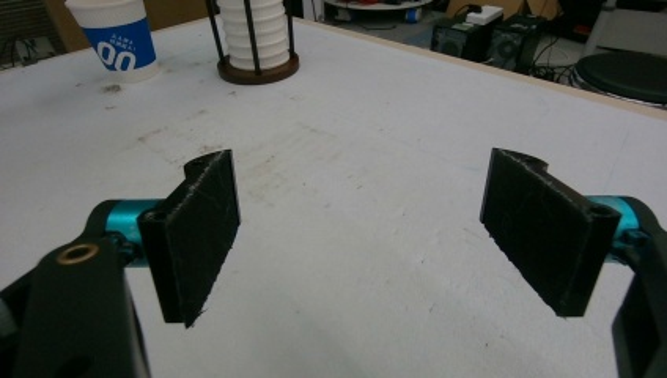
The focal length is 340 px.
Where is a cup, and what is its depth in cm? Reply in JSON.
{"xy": [112, 19], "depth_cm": 38.7}
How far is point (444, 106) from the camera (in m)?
0.37
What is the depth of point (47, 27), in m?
1.66
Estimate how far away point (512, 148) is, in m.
0.31
